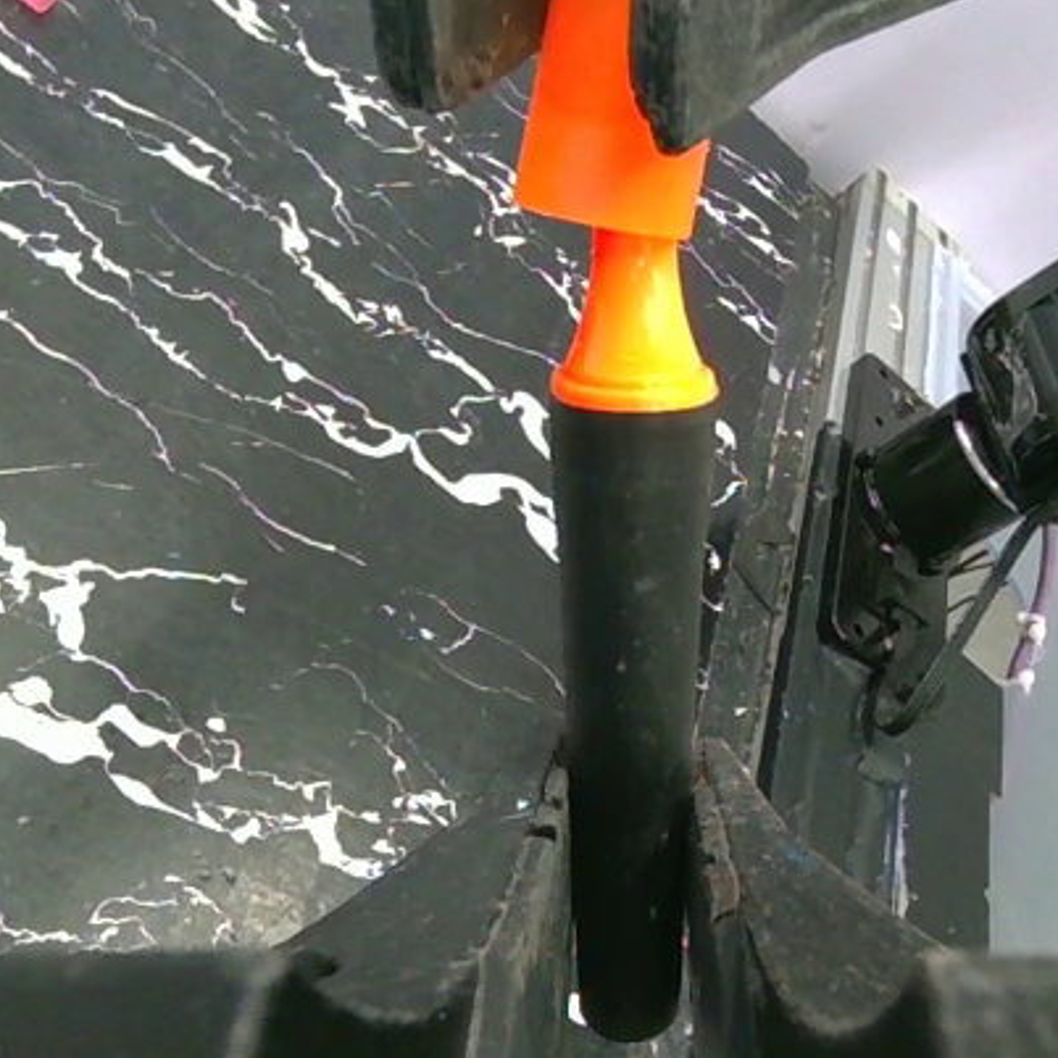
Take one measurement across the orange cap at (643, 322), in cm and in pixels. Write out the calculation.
Real span ≈ 1.6 cm
Edge pixels: (630, 410), (656, 241)
Span in pixels = sqrt((656 - 630)^2 + (410 - 241)^2) = 171 px
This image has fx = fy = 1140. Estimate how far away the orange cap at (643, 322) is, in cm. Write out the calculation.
Depth = focal length * real span / span in pixels = 1140 * 1.6 / 171 = 10.7 cm
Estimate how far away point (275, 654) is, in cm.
30.8
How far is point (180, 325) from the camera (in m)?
0.335
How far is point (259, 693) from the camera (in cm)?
30.0
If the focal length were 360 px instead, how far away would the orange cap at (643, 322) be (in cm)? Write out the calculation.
Depth = focal length * real span / span in pixels = 360 * 1.6 / 171 = 3.4 cm
